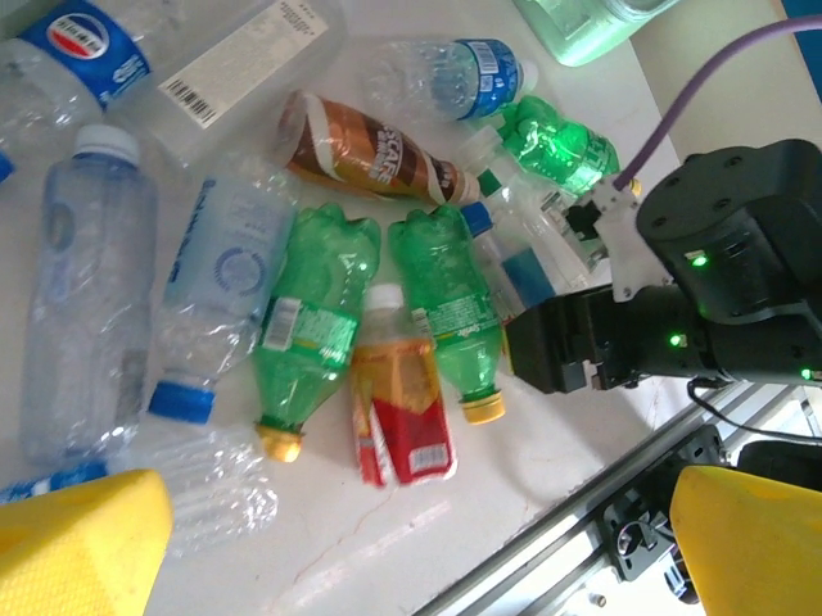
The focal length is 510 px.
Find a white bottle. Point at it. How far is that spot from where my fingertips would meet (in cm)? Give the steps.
Where the fingertips would meet: at (420, 495), depth ≈ 9.4 cm
White bottle: at (424, 80), depth ≈ 40.0 cm
Ahead = object depth - fingertip depth = 40.0 - 9.4 = 30.6 cm
Right of the fingertips ≈ 0.9 cm
Down from the fingertips ≈ -21.6 cm
Total distance = √(ahead² + right² + down²) = √(30.6² + 0.9² + (-21.6)²) = 37.5 cm
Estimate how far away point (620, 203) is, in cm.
31.8
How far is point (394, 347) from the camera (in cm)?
32.7
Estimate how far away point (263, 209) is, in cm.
29.9
